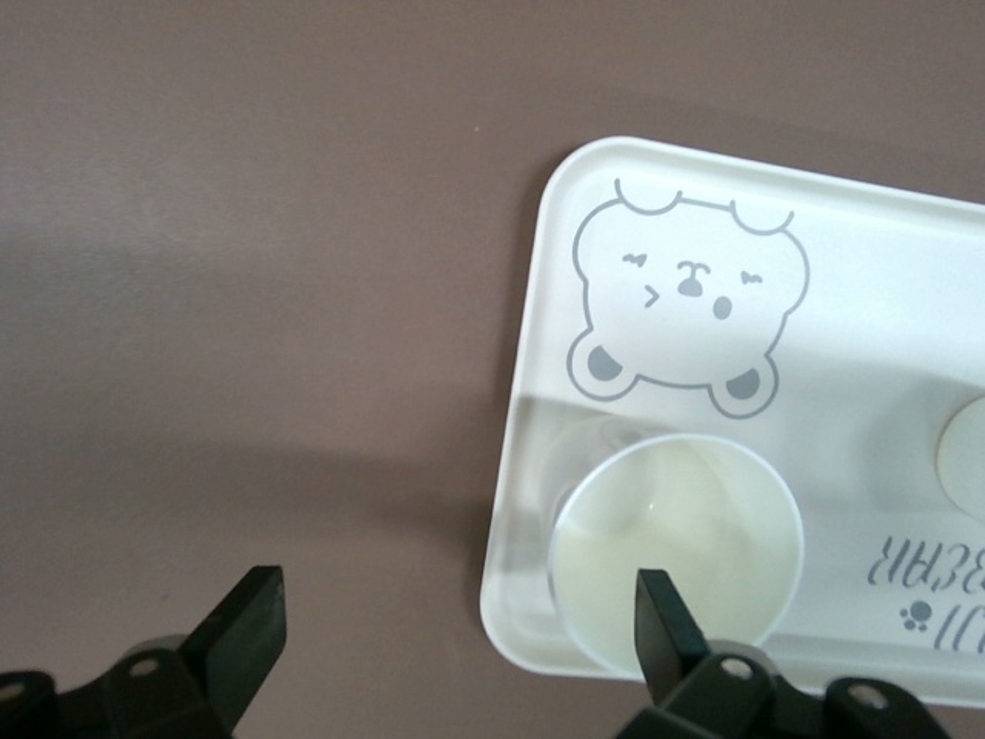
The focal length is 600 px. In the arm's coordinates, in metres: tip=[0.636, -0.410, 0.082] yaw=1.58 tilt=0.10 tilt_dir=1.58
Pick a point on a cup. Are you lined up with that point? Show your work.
Cup: pixel (693, 507)
Going straight down, the gripper lands at: (451, 506)
Error right in the picture ~ 0.102 m
Error up in the picture ~ -0.003 m
Picture right, in the arm's axes = (cos(yaw), sin(yaw)) = (cos(1.58), sin(1.58)) = (-0.009, 1.000)
Picture up, in the arm's axes = (-sin(yaw), cos(yaw)) = (-1.000, -0.009)
Move = error right * picture right + error up * picture up = 0.102 * (-0.009, 1.000) + (-0.003) * (-1.000, -0.009) = (0.002, 0.102) m
Goal = tip + move = (0.636, -0.410) + (0.002, 0.102) = (0.638, -0.308) m
Length of the move = sqrt(0.002**2 + 0.102**2) = 0.102 m
Lined up (within 0.02 m)? 0.102 >= 0.02, so no
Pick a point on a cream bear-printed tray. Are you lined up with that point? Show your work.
Cream bear-printed tray: pixel (791, 314)
Going straight down, the gripper lands at: (451, 506)
Error right in the picture ~ 0.147 m
Error up in the picture ~ 0.078 m
Picture right, in the arm's axes = (cos(yaw), sin(yaw)) = (cos(1.58), sin(1.58)) = (-0.009, 1.000)
Picture up, in the arm's axes = (-sin(yaw), cos(yaw)) = (-1.000, -0.009)
Move = error right * picture right + error up * picture up = 0.147 * (-0.009, 1.000) + 0.078 * (-1.000, -0.009) = (-0.079, 0.146) m
Goal = tip + move = (0.636, -0.410) + (-0.079, 0.146) = (0.557, -0.264) m
Length of the move = sqrt((-0.079)**2 + 0.146**2) = 0.166 m
Lined up (within 0.02 m)? 0.166 >= 0.02, so no
